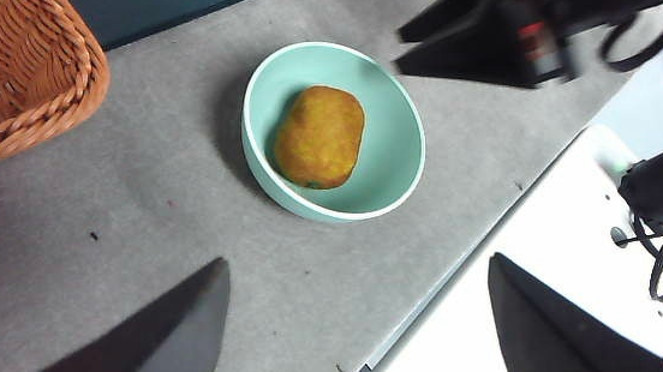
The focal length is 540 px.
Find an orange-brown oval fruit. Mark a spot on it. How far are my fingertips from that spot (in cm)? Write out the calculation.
Where the fingertips would meet: at (365, 270), depth ≈ 12.3 cm
Orange-brown oval fruit: at (321, 130), depth ≈ 33.6 cm
Forward = object depth − fingertip depth = 33.6 − 12.3 = 21.3 cm
Right of the fingertips ≈ -2.6 cm
Down from the fingertips ≈ -3.6 cm
Distance = √(forward² + right² + down²) = √(21.3² + (-2.6)² + (-3.6)²) = 21.8 cm
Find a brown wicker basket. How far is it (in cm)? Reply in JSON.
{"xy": [37, 76], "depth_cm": 28.6}
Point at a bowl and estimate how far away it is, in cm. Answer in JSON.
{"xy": [384, 175], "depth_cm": 35.8}
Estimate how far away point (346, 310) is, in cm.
34.1
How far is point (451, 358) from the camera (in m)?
0.360
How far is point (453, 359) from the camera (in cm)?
36.0
